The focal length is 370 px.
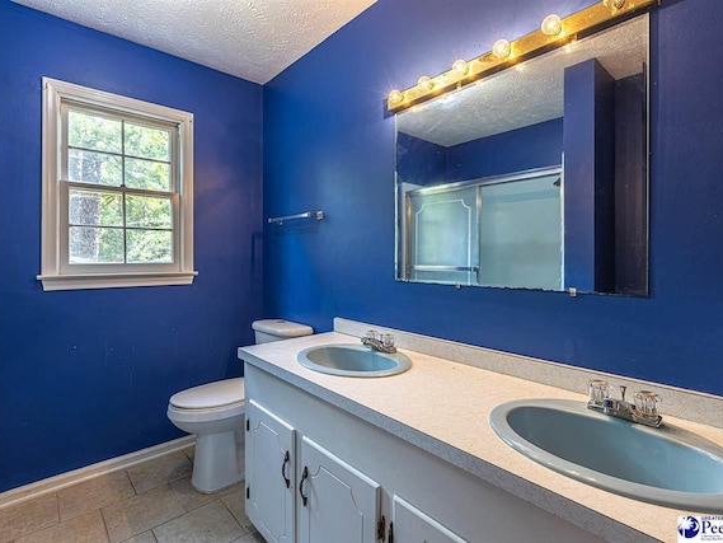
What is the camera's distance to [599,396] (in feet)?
3.25

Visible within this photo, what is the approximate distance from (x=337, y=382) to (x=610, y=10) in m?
1.36

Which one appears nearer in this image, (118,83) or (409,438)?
(409,438)

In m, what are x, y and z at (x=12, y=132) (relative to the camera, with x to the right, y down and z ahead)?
(-1.71, -0.68, 1.76)

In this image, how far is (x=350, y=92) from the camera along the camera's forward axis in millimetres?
1946

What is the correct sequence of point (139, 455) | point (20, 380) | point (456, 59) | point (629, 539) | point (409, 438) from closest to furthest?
1. point (629, 539)
2. point (409, 438)
3. point (456, 59)
4. point (20, 380)
5. point (139, 455)

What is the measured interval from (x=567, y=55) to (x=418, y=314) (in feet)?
3.45

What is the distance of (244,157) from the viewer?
2582 millimetres

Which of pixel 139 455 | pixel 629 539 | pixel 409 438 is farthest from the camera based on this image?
pixel 139 455

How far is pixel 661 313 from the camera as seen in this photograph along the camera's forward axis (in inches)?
39.8

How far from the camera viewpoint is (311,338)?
1839mm

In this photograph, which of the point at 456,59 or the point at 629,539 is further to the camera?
the point at 456,59

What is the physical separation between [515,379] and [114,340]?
2.10m

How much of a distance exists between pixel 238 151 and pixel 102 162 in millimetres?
812

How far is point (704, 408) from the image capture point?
3.07 feet

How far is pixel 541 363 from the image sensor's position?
1.22 m

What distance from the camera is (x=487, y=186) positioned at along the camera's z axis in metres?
1.40

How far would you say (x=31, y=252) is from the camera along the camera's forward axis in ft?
5.98

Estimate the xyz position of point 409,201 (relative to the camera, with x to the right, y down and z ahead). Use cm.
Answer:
(21, -31, 167)

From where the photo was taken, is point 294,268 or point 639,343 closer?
point 639,343

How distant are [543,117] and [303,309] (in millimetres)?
1616

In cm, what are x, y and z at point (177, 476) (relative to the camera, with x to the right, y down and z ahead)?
(-103, 114, 204)

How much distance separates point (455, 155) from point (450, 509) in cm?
122
